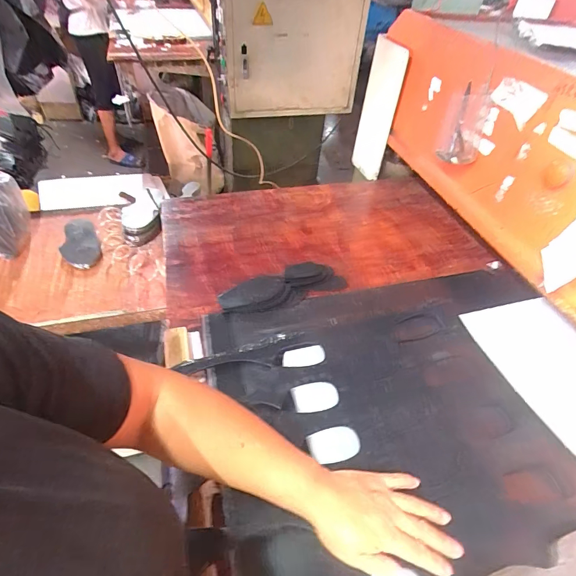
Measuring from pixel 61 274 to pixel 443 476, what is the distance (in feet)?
3.325

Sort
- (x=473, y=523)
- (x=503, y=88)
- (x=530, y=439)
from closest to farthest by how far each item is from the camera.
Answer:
(x=473, y=523) → (x=530, y=439) → (x=503, y=88)

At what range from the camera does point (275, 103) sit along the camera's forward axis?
5.550 feet

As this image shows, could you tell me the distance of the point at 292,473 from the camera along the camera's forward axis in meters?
0.365

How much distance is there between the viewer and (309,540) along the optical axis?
1.347 ft

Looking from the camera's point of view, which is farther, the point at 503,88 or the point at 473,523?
the point at 503,88

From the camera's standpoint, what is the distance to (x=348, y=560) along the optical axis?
1.149 ft

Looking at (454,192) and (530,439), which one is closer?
(530,439)

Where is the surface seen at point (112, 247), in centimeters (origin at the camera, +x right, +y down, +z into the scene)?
(-50.3, -11.5, 106.1)

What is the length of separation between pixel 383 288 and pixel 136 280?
2.156ft

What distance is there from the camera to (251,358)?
21.28 inches

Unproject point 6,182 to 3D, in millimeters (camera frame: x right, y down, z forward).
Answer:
(-764, -285, 1009)

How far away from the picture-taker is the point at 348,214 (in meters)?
0.901

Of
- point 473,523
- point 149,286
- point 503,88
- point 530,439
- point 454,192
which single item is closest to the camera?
point 473,523

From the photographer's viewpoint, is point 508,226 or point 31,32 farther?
point 31,32

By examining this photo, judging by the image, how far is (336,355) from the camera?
533mm

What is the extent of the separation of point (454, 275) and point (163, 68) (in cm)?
196.9

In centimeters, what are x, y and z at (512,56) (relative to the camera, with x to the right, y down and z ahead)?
(36.3, -37.4, 60.0)

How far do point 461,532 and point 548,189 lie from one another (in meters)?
0.501

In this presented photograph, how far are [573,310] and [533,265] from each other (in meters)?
0.096

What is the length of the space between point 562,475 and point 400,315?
27.7 cm

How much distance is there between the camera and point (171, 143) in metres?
2.385

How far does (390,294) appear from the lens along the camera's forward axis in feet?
2.188
